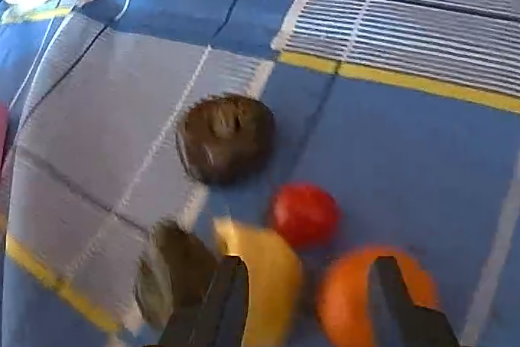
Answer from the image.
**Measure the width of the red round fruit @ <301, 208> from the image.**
2.6 centimeters

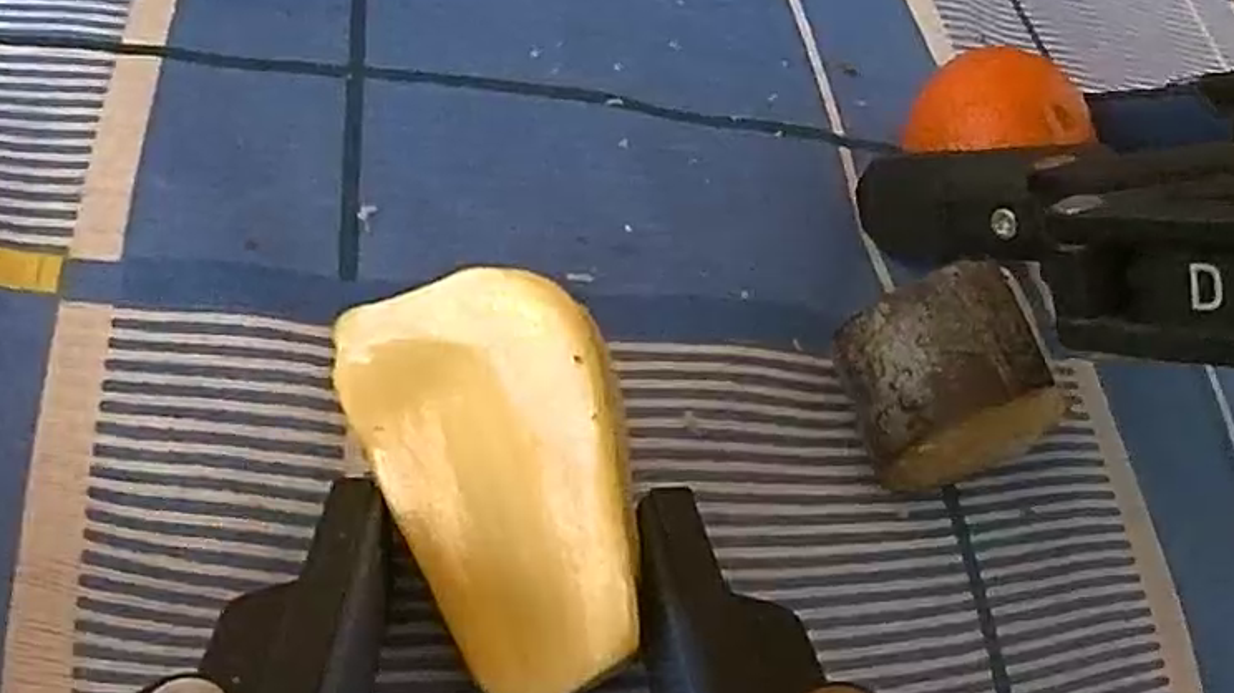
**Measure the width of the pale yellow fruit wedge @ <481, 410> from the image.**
2.6 centimeters

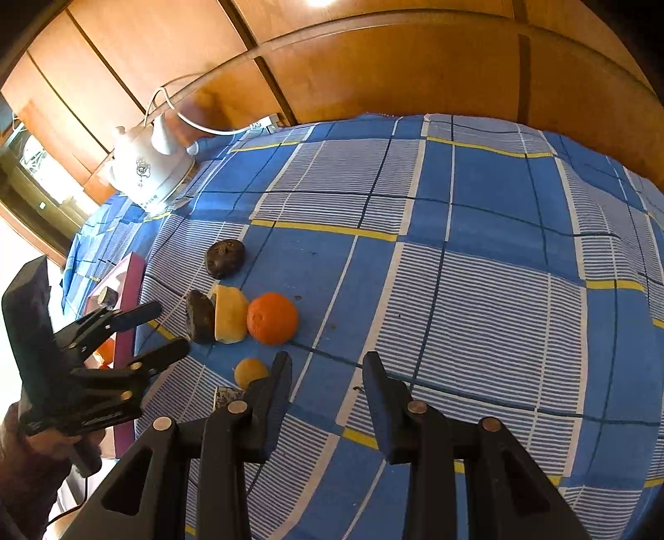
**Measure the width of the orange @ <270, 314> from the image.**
3.8 centimeters

